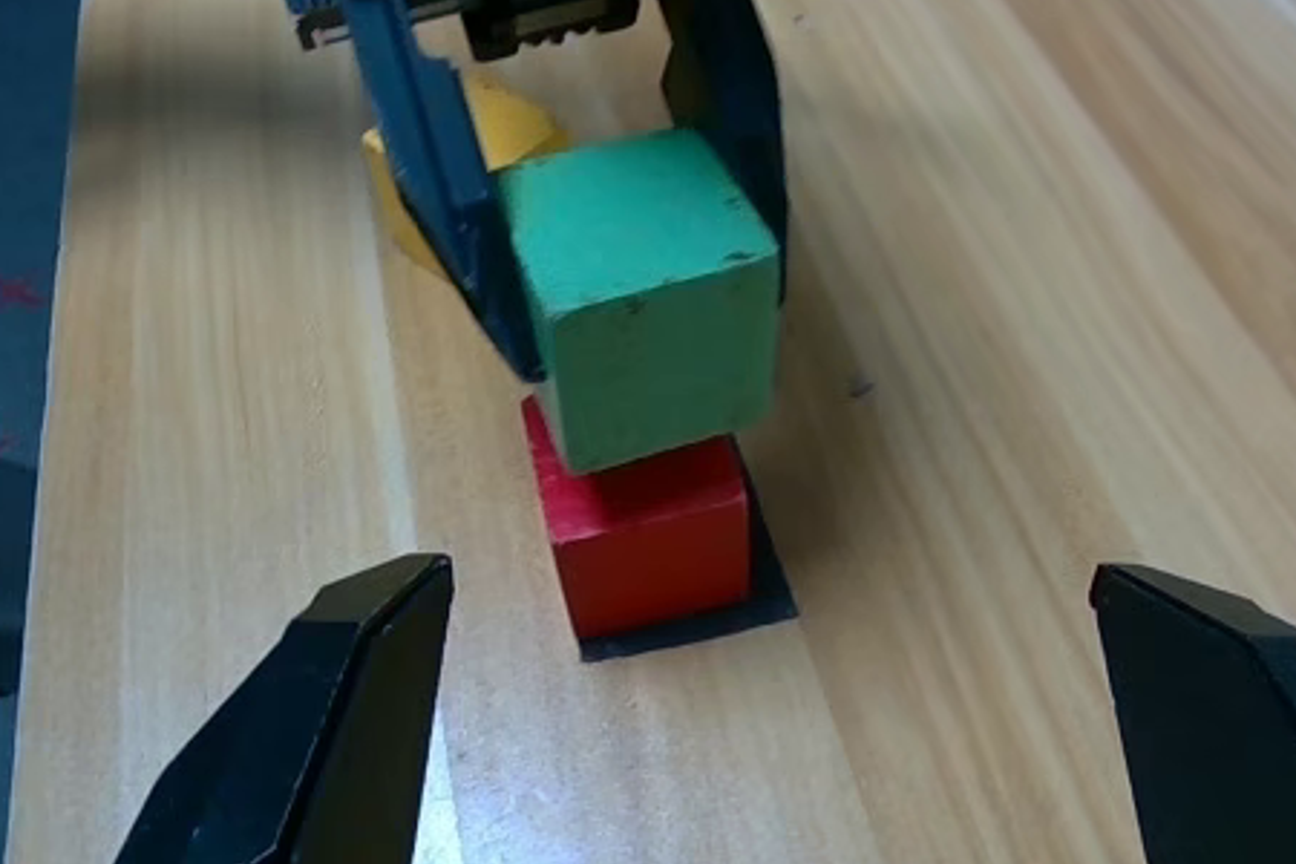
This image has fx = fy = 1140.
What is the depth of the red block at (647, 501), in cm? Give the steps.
Real span ≈ 4.1 cm
Edges: (548, 526), (747, 477)
Apparent span = √((747 - 548)² + (526 - 477)²) = 205 px
Distance = focal length · real span / apparent span = 1140 · 4.1 / 205 = 22.8 cm
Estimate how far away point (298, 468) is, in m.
0.29
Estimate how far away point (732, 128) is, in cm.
20.9
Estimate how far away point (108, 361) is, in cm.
31.1
